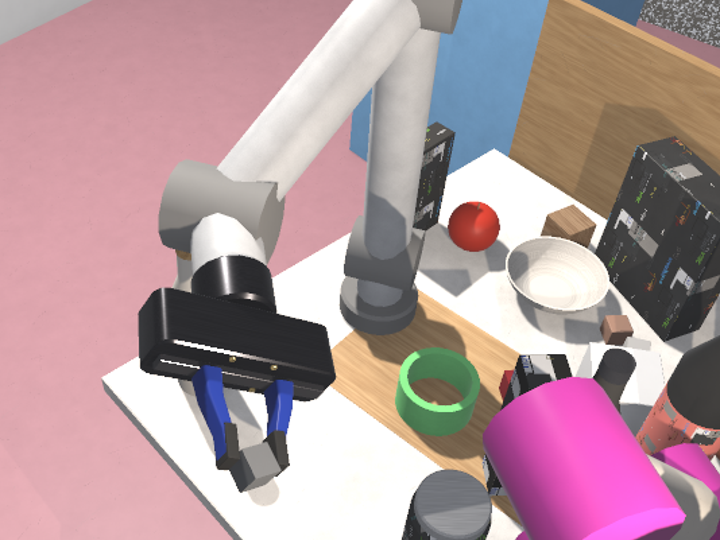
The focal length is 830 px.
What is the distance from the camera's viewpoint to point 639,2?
220.1 centimetres

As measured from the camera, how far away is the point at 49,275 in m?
2.376

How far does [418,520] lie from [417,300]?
0.382 meters

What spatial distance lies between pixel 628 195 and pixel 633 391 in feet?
0.917

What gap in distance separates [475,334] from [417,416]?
0.177 meters

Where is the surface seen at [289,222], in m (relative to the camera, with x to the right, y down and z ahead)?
(-0.223, -0.148, 2.613)

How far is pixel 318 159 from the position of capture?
2849mm

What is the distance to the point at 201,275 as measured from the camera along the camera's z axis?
0.632m

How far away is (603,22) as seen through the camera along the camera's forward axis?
119.8 centimetres

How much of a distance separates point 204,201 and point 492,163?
2.508ft

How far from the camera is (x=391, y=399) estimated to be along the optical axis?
99.9 cm

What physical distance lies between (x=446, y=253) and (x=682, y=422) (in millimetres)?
442

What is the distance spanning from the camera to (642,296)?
1.115 meters

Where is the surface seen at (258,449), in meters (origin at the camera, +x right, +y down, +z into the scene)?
(-0.069, 0.121, 0.557)

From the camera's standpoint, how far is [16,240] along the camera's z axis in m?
2.466

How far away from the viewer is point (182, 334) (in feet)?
1.857

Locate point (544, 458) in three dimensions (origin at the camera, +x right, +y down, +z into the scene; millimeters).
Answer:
(116, 119, 524)
